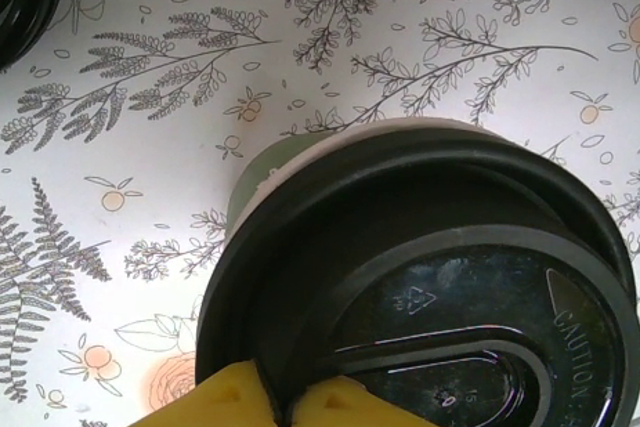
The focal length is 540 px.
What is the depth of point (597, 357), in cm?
9.7
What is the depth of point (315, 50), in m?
0.213
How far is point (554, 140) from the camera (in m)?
0.238
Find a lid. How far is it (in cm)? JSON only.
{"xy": [431, 264], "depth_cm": 8.7}
